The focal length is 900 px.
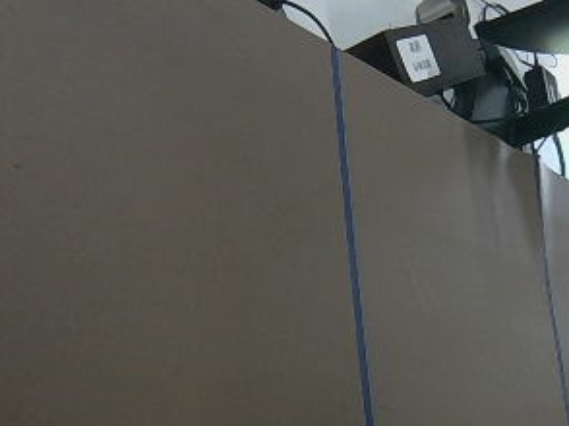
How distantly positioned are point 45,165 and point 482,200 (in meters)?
0.57

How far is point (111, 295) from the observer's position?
57.7 centimetres

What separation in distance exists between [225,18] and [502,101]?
641 millimetres

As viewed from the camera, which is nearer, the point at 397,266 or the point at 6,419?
the point at 6,419

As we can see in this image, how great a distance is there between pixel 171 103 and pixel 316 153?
0.534ft

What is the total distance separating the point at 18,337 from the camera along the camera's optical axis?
0.52m

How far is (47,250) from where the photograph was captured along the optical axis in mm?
551

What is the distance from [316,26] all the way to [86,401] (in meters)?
0.62

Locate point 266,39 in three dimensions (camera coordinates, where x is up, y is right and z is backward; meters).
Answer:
(0.144, -0.014, -0.781)

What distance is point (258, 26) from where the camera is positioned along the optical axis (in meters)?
0.78

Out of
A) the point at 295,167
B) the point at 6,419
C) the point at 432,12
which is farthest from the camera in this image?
the point at 432,12

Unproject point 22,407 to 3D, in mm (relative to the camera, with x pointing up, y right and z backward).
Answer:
(-108, -145, -505)

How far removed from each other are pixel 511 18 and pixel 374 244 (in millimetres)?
375

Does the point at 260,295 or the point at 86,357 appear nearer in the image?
the point at 86,357

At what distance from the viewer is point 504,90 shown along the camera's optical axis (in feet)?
4.25

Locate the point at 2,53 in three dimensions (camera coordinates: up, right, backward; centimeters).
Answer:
(9.5, -16.9, -57.3)

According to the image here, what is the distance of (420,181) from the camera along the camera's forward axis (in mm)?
914

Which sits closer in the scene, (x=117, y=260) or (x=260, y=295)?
(x=117, y=260)

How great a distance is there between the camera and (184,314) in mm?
618

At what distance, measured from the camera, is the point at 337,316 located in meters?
0.75

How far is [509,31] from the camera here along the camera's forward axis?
3.500ft

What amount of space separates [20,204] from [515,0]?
119.3cm

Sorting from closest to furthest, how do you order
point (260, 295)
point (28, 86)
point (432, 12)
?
point (28, 86), point (260, 295), point (432, 12)
